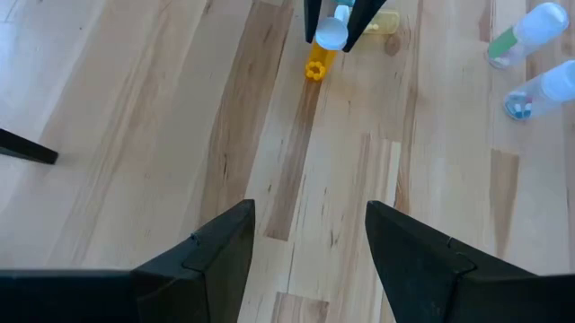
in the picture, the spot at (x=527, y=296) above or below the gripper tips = below
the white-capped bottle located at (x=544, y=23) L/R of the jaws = right
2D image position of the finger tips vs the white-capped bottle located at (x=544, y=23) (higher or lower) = lower
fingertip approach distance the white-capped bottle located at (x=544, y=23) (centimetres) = 19.0
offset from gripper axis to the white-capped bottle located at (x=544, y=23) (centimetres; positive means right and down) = +21.7, -8.5
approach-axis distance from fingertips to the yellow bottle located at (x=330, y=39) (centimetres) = 14.8
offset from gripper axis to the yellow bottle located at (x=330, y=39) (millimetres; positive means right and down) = +21, -69
